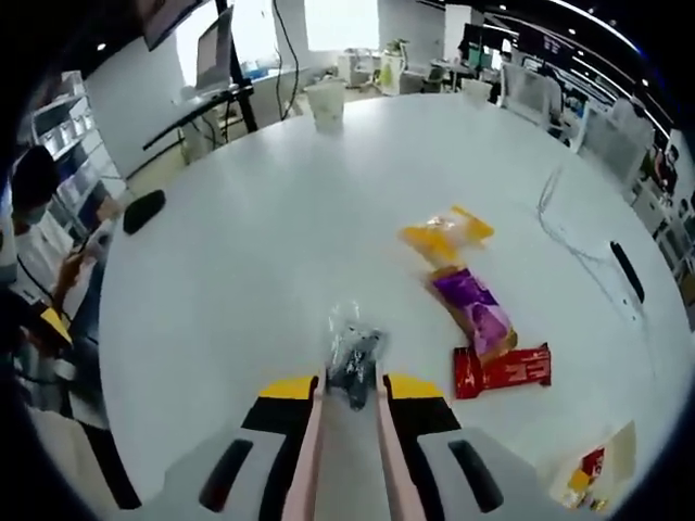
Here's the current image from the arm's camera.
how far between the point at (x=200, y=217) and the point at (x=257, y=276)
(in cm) Around 18.1 centimetres
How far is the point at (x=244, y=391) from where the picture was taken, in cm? Around 14.7 centimetres
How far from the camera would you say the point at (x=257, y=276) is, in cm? Around 21.6 centimetres
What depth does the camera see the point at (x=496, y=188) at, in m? Around 0.291 metres
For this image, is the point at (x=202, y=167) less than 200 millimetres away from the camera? No
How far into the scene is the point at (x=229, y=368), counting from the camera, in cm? Around 15.9 centimetres
